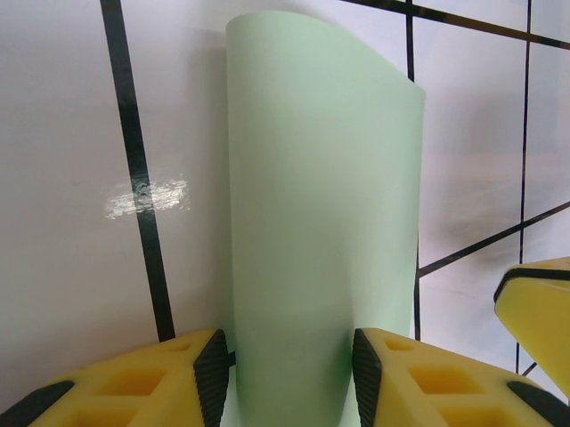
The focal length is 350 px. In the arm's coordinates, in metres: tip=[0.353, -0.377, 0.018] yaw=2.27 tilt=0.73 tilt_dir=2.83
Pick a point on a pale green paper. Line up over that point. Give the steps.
Pale green paper: at (325, 116)
Spot straight below the gripper: (288, 343)
Gap right in the image ≈ 0.006 m
Gap up in the image ≈ 0.059 m
Image right, in the arm's axes = (cos(yaw), sin(yaw)) = (cos(2.27), sin(2.27)) = (-0.644, 0.765)
Image up, in the arm's axes = (-sin(yaw), cos(yaw)) = (-0.765, -0.644)
Move = gap right * image right + gap up * image up = 0.006 * (-0.644, 0.765) + 0.059 * (-0.765, -0.644) = (-0.049, -0.033) m
New position = tip + move = (0.353, -0.377) + (-0.049, -0.033) = (0.304, -0.410) m
Length of the move = sqrt((-0.049)^2 + (-0.033)^2) = 0.059 m
Lined up before moving (within 0.02 m)? 0.059 >= 0.02, so no
